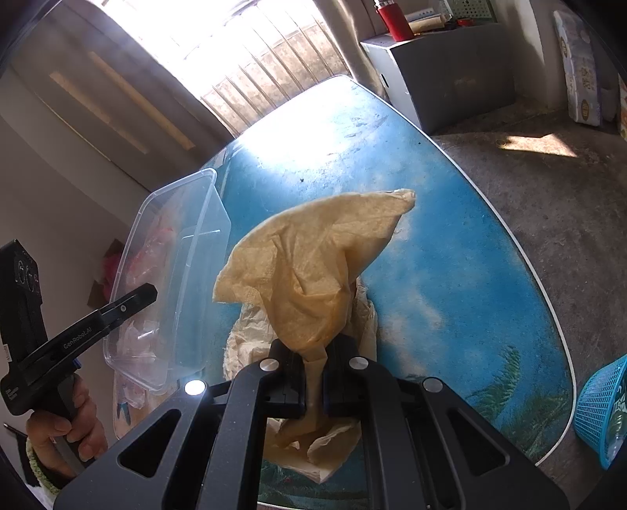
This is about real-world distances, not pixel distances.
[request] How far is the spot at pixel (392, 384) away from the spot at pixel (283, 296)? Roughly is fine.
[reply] around 47 mm
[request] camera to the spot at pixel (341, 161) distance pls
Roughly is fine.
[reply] around 216 mm
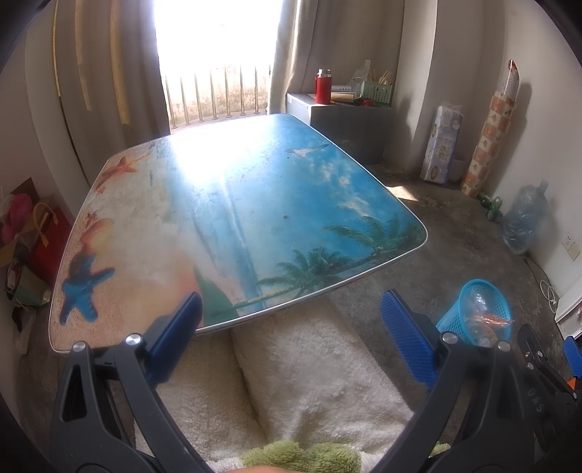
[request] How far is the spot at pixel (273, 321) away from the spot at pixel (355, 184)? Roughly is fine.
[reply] around 262 mm
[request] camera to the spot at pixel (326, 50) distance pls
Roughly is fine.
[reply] around 982 mm
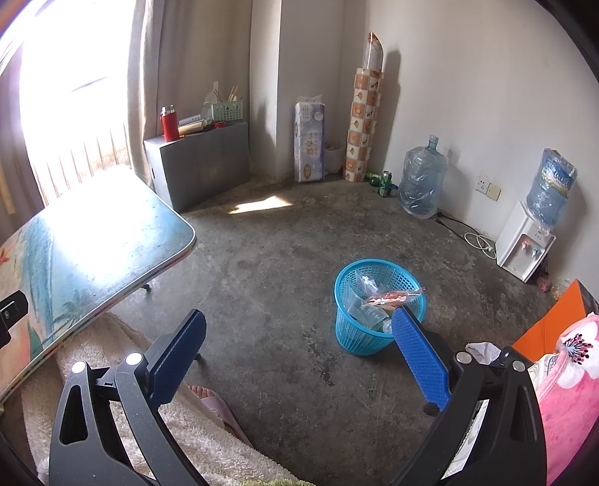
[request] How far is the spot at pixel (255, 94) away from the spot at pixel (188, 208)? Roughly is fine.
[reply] around 830 mm
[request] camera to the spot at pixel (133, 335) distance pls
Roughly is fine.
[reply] around 265 mm
